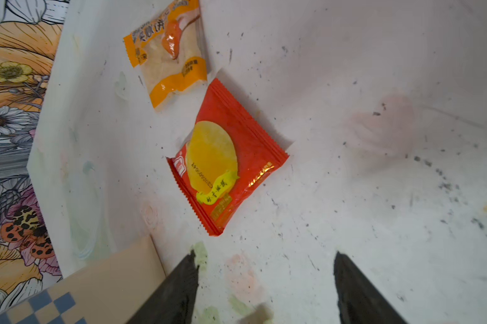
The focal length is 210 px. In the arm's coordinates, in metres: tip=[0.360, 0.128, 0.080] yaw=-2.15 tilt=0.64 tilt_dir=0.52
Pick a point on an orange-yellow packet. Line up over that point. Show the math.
Orange-yellow packet: pixel (167, 45)
Spot straight below the gripper: (316, 204)
Gap right in the picture ≈ -0.134 m
Gap up in the picture ≈ 0.114 m
Picture right, in the arm's axes = (cos(yaw), sin(yaw)) = (cos(-2.15), sin(-2.15)) = (-0.547, -0.837)
Picture up, in the arm's axes = (-sin(yaw), cos(yaw)) = (0.837, -0.547)
Move = gap right * picture right + gap up * picture up = -0.134 * (-0.547, -0.837) + 0.114 * (0.837, -0.547) = (0.169, 0.050) m
Target = tip + move = (0.360, 0.128) + (0.169, 0.050) = (0.529, 0.178) m
Distance to move = sqrt(0.169^2 + 0.050^2) = 0.176 m
Lined up before moving (within 0.02 m)? 0.176 >= 0.02, so no
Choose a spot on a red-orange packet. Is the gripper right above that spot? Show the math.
Red-orange packet: pixel (230, 155)
Spot straight below the gripper: (316, 204)
Gap right in the picture ≈ -0.062 m
Gap up in the picture ≈ 0.030 m
Picture right, in the arm's axes = (cos(yaw), sin(yaw)) = (cos(-2.15), sin(-2.15)) = (-0.547, -0.837)
Picture up, in the arm's axes = (-sin(yaw), cos(yaw)) = (0.837, -0.547)
Move = gap right * picture right + gap up * picture up = -0.062 * (-0.547, -0.837) + 0.030 * (0.837, -0.547) = (0.059, 0.035) m
Target = tip + move = (0.360, 0.128) + (0.059, 0.035) = (0.419, 0.163) m
Distance to move = sqrt(0.059^2 + 0.035^2) = 0.069 m
Lined up (within 0.02 m)? 0.069 >= 0.02, so no
